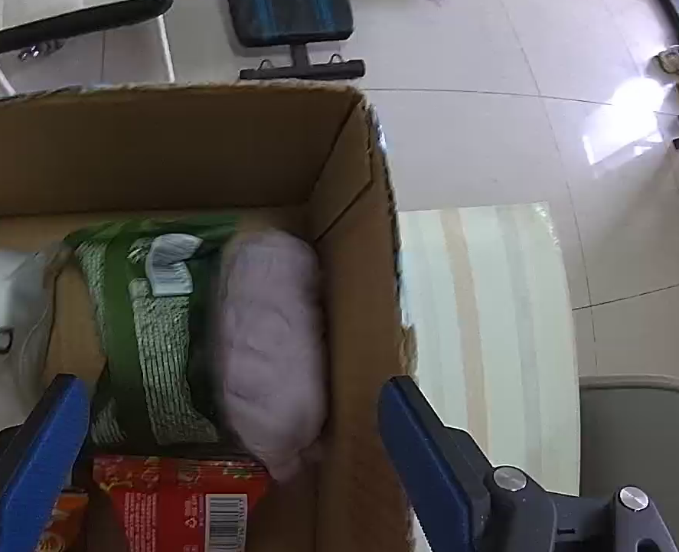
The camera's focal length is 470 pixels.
[INFO] the open cardboard box at pixel x=358, y=274 or the lilac cloth roll at pixel x=274, y=351 farther away: The lilac cloth roll
[INFO] depth of the red snack pack at pixel x=182, y=542: 17.0 centimeters
[INFO] the green pack at pixel x=159, y=335 distance to camera: 17.0 centimeters
[INFO] point x=159, y=462 depth from viewpoint: 18.9 centimeters
[INFO] 3D distance between the open cardboard box at pixel x=358, y=274 and the lilac cloth roll at pixel x=274, y=351: 5.1 centimeters
[INFO] point x=129, y=56-point x=53, y=328 closer to camera: Point x=53, y=328
[INFO] more distant: point x=70, y=528 or point x=220, y=84: Point x=70, y=528
[INFO] which farther point x=258, y=17 vs point x=331, y=323: Point x=258, y=17
